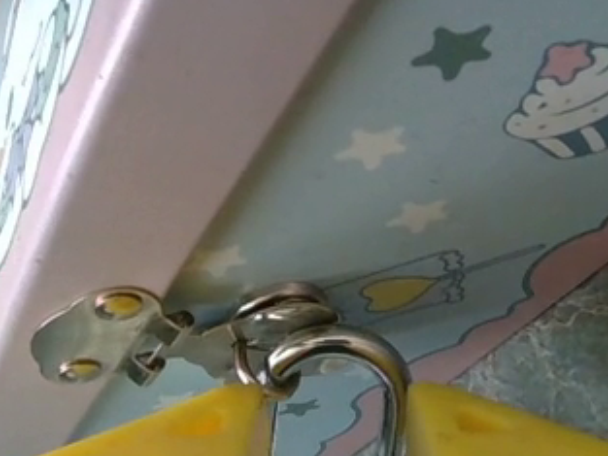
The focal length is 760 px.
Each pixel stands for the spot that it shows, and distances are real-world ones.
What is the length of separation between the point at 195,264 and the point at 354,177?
0.069ft

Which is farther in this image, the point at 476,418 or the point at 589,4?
the point at 476,418

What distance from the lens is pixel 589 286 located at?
0.107 meters

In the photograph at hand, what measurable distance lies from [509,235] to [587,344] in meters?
0.025

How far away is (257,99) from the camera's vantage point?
6.2 centimetres

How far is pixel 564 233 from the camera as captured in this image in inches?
3.72

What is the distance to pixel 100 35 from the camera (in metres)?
0.061

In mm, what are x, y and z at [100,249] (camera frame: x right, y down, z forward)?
(-20, 2, 76)

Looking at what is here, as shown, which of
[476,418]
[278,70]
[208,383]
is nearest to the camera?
[278,70]

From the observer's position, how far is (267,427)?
8.7 cm

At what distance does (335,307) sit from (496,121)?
3.6cm

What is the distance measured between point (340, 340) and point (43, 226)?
38mm

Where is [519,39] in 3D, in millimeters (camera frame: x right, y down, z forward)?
(19, -16, 64)

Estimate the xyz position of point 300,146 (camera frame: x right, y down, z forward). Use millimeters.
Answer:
(0, -8, 71)

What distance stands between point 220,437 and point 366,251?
1.02 inches

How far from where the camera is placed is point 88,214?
7.1 centimetres

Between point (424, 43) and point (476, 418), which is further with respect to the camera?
point (476, 418)

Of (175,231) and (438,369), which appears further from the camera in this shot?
(438,369)

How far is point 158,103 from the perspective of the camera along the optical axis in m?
0.061

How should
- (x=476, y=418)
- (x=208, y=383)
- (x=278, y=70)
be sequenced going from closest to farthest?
(x=278, y=70), (x=476, y=418), (x=208, y=383)

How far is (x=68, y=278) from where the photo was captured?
7.9 centimetres

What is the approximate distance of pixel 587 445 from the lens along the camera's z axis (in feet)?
0.247
